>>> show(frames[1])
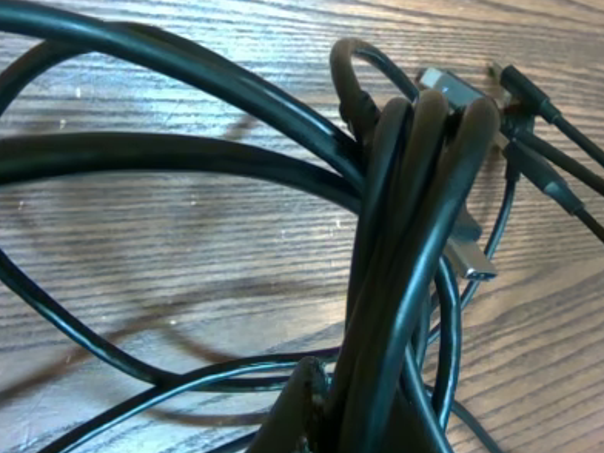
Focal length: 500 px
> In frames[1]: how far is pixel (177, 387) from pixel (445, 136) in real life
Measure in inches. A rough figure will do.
approx. 5 inches
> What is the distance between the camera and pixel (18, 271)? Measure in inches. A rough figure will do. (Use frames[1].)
approx. 6 inches
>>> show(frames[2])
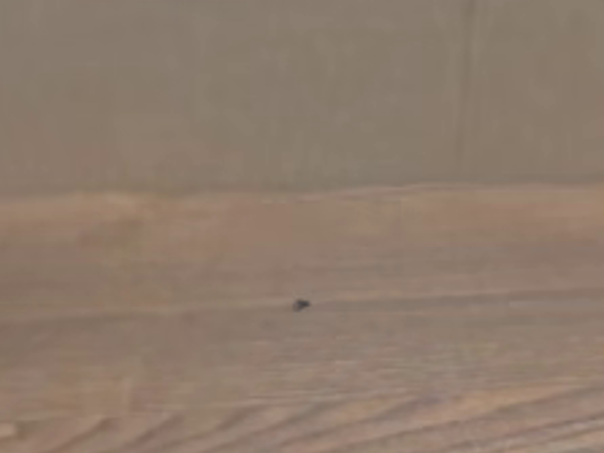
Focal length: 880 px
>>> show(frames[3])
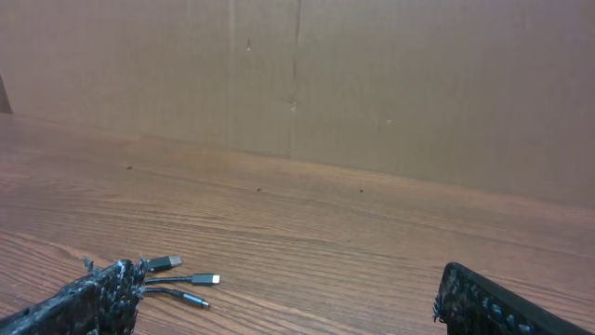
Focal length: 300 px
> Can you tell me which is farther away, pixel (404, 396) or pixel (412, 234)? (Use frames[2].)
pixel (412, 234)
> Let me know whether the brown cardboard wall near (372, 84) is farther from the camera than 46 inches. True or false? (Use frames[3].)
false
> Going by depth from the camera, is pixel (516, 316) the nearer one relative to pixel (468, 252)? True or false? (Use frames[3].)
true
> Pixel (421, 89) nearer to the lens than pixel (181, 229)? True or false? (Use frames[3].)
false
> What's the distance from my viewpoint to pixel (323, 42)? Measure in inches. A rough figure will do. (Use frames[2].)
approx. 23 inches
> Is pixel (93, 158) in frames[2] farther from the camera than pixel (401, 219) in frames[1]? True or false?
true
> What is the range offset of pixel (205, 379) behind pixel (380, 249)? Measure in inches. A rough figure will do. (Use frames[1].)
approx. 4 inches
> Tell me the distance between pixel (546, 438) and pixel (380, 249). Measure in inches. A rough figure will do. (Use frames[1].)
approx. 9 inches
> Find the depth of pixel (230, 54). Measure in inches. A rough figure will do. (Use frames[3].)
approx. 24 inches
